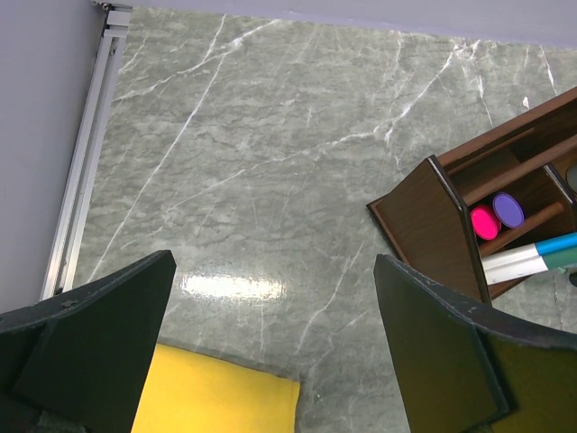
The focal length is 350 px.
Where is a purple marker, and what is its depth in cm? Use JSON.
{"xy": [508, 209], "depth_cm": 24.8}
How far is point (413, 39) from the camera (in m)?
0.45
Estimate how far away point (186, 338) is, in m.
0.34
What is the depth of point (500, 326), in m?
0.07
